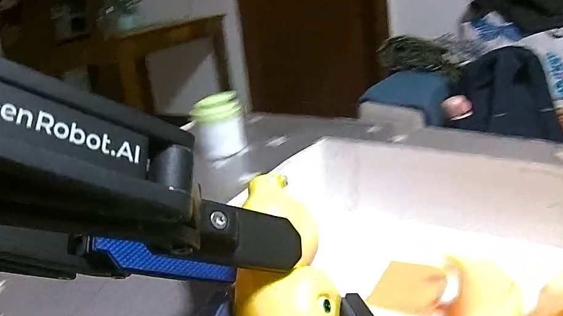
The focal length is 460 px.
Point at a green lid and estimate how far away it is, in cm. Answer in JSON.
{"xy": [222, 105], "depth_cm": 57.6}
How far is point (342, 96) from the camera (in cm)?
244.2
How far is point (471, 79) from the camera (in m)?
1.17
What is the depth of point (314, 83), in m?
2.48
